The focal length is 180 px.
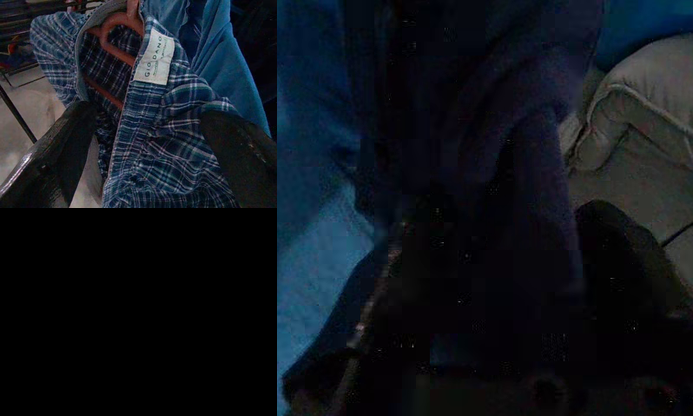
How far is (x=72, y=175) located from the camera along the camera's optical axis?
2.75 inches

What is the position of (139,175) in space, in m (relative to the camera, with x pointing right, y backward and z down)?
(-0.001, -0.150, 0.061)

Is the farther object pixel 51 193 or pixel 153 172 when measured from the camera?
pixel 153 172

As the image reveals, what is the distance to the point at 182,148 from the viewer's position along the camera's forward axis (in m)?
0.12

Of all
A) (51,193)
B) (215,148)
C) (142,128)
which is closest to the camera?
(51,193)

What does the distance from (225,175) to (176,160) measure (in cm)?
5.3

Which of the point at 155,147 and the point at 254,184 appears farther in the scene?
the point at 155,147

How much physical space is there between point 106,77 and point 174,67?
68 mm

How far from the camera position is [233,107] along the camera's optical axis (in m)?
0.10

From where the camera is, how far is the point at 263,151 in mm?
63

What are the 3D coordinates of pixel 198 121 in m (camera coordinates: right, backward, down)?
(0.037, -0.111, 0.011)

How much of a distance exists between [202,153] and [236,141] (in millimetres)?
46

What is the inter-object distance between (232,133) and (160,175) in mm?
84

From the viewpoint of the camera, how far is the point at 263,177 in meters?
0.06

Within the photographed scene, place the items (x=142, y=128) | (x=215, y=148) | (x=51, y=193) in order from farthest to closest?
(x=142, y=128), (x=215, y=148), (x=51, y=193)

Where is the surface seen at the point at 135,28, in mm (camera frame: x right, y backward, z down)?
(-3, -120, -51)

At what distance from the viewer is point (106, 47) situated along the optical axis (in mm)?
141

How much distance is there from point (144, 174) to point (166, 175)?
19 mm

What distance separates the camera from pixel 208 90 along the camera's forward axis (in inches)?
4.27

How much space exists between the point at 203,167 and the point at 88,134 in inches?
3.32

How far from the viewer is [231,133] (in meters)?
0.08

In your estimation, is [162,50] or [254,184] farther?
[162,50]

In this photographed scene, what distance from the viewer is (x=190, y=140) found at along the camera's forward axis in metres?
0.12
